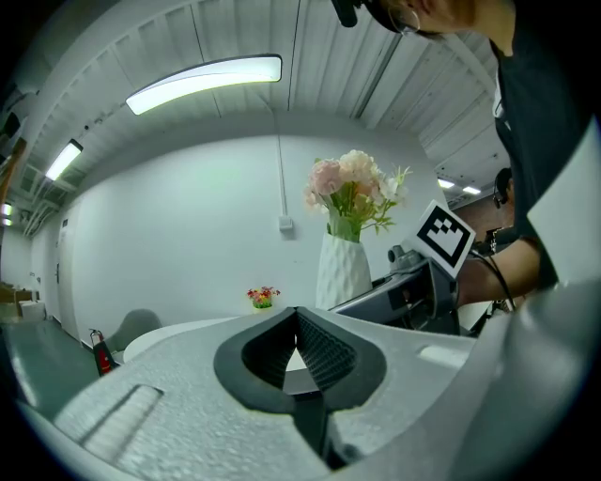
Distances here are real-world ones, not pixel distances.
Operator: Between the point at (350,122) and the point at (409,147), what's the distance? Round it.
Robot: Approx. 86 centimeters
Operator: I need to know which of the point at (409,147) and the vase at (343,273) is farther from the camera.
Robot: The point at (409,147)
Operator: From this vantage point, how far off is the point at (388,333)? Round it.
Robot: Approx. 6 centimeters
